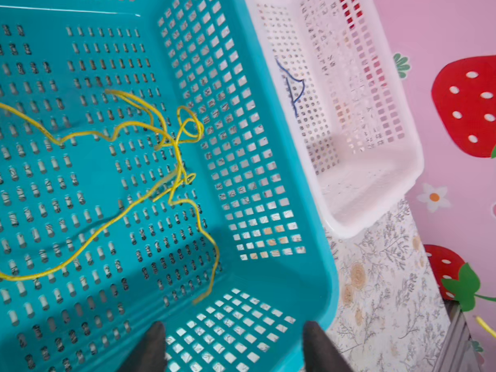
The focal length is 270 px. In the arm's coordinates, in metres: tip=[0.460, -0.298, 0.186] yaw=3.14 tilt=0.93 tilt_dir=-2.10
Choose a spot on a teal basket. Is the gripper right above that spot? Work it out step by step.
Teal basket: at (90, 11)
Going straight down, the gripper lands at: (120, 299)
Offset right in the picture ~ -0.057 m
Offset up in the picture ~ 0.236 m
Picture right, in the arm's axes = (cos(yaw), sin(yaw)) = (cos(3.14), sin(3.14)) = (-1.000, 0.002)
Picture up, in the arm's axes = (-sin(yaw), cos(yaw)) = (-0.002, -1.000)
Move = offset right * picture right + offset up * picture up = -0.057 * (-1.000, 0.002) + 0.236 * (-0.002, -1.000) = (0.057, -0.236) m
Goal = tip + move = (0.460, -0.298) + (0.057, -0.236) = (0.517, -0.534) m
Distance to move = sqrt(0.057**2 + (-0.236)**2) = 0.243 m
Lined up (within 0.02 m)? 0.243 >= 0.02, so no
